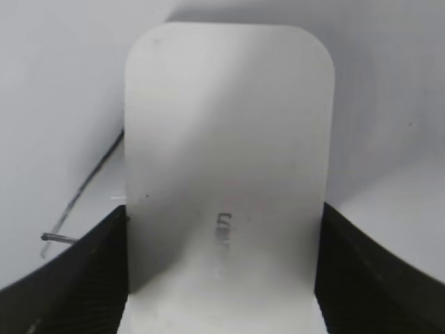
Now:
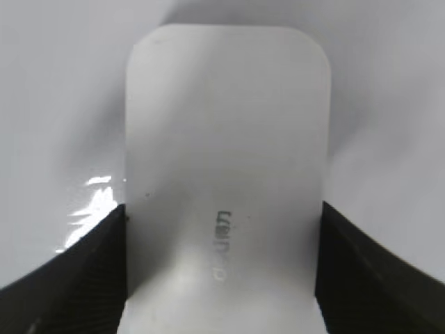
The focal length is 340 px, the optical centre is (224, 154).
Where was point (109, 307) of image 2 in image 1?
on the gripper
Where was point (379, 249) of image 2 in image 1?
on the gripper
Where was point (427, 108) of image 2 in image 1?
out of view
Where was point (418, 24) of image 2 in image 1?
out of view
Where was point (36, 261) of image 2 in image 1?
hidden
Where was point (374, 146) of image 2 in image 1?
out of view
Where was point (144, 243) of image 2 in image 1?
moved
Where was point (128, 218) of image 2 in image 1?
on the gripper
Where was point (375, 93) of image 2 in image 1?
out of view
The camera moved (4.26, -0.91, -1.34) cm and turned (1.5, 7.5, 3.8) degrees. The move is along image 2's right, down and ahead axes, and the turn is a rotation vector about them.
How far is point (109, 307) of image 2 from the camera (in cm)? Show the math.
Same point in image 1: it moves with the camera, so can't triangulate
Depth ≈ 9.2 cm
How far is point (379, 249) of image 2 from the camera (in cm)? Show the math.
Same point in image 1: it moves with the camera, so can't triangulate
Depth ≈ 8.7 cm
